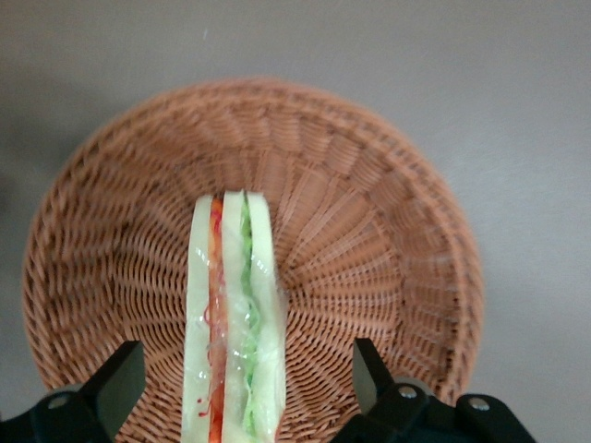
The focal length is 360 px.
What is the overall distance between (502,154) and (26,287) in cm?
33.8

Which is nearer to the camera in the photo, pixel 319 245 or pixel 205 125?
pixel 205 125

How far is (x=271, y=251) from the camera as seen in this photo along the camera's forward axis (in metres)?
0.214

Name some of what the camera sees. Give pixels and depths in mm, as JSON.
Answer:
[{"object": "sandwich", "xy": [233, 318], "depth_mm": 200}]

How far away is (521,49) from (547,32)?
0.019 meters

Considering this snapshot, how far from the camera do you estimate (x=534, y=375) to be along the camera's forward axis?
286 mm

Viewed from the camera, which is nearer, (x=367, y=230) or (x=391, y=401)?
(x=391, y=401)

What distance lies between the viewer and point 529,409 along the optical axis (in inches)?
11.44

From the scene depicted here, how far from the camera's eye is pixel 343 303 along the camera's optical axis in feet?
0.866

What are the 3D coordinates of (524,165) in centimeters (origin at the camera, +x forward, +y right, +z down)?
(26.1, 16.6, -4.5)

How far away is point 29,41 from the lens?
0.256 metres

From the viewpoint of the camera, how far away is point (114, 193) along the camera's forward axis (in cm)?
24.0

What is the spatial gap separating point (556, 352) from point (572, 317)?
1.19 inches

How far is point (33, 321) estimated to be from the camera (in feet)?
0.768

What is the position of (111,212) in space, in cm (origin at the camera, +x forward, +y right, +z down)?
(24.8, -13.0, -0.9)

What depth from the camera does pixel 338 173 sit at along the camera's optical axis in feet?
0.820

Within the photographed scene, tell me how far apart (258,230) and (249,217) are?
10mm
